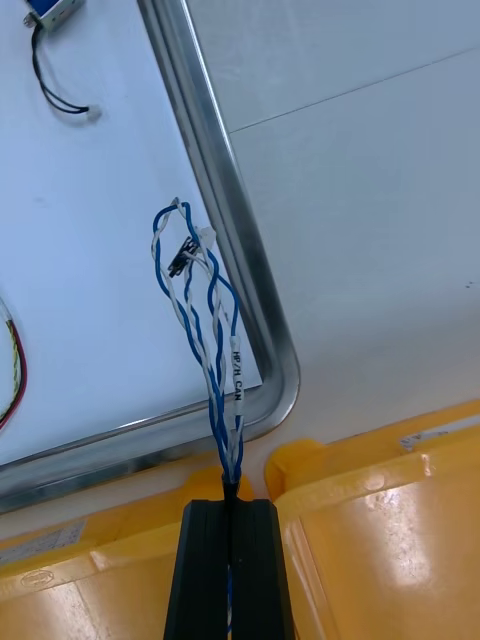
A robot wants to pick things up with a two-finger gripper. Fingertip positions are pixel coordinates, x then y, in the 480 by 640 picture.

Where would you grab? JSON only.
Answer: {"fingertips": [[172, 258], [273, 227]]}

